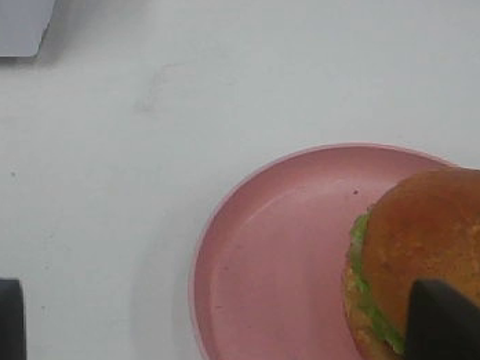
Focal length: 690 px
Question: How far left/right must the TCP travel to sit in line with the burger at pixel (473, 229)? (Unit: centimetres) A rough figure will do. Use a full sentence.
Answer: For the fingers to line up with the burger at pixel (473, 229), the hand should shift 12 centimetres to the right.

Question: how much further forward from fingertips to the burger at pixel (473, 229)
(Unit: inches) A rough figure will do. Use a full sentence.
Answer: The forward distance from the fingertips along the gripper's axis to the burger at pixel (473, 229) is 7 inches.

